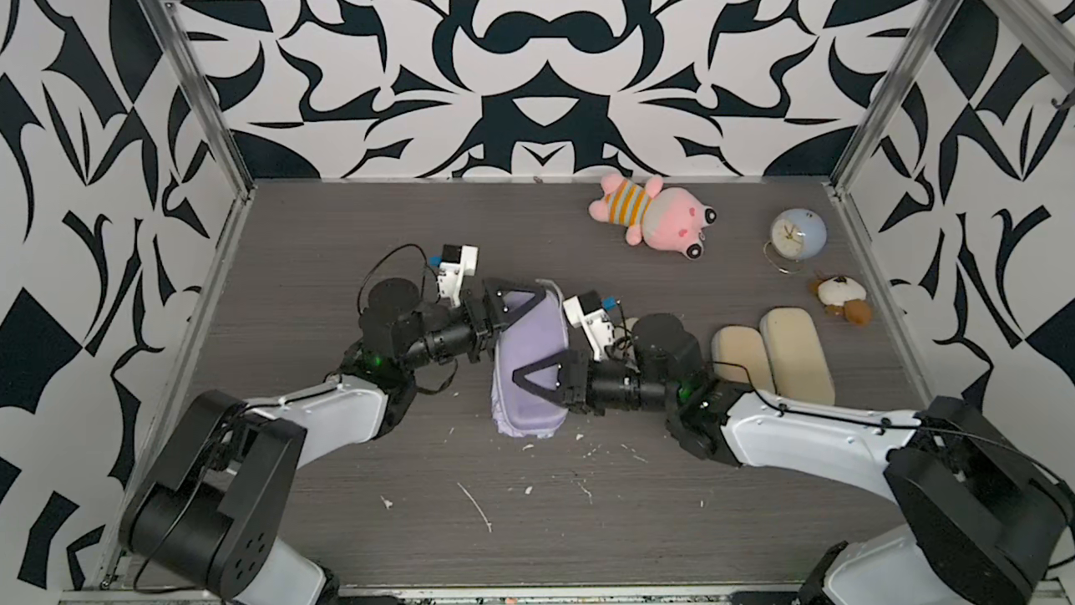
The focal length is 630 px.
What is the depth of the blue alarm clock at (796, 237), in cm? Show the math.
Real span ≈ 10.9 cm
Edge pixels: (772, 261), (819, 213)
Span in pixels = √((819 - 772)² + (261 - 213)²) = 67 px
Depth = focal length · real span / span in pixels = 630 · 10.9 / 67 = 102.5 cm
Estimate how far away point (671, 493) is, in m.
0.860
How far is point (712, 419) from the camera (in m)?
0.643
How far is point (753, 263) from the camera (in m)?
1.115
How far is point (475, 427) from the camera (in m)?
0.919
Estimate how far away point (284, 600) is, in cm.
59.8
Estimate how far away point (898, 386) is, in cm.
96.5
